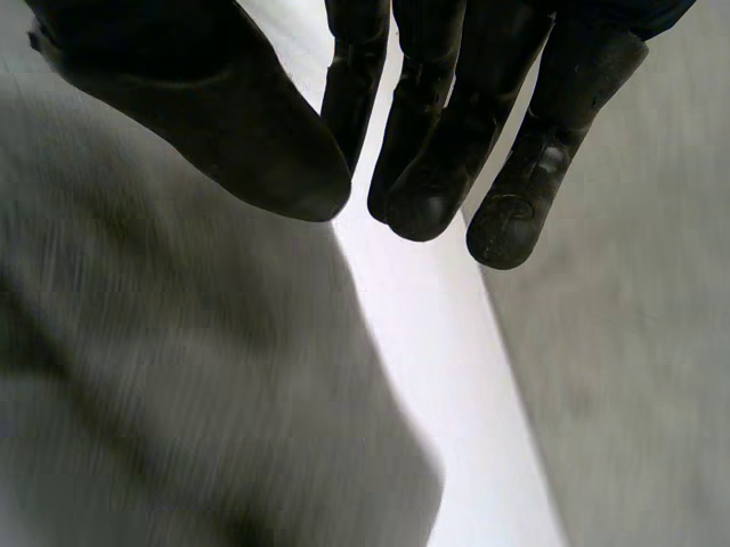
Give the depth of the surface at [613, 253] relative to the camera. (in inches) 21.9
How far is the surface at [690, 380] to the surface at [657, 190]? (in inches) 8.8
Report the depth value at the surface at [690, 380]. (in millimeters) 501
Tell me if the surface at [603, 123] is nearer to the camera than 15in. No.
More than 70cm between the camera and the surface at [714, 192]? No.
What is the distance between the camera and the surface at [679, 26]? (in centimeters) 54.3
